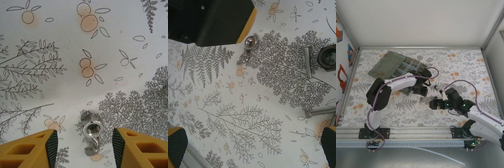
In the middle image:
Determine the displacement, expressed in the gripper frame, that brings the fingertips to the large hex nut @ [332, 57]. In centimetres, please. Positive means right and down and forward.
+8.1, -3.3, +7.0
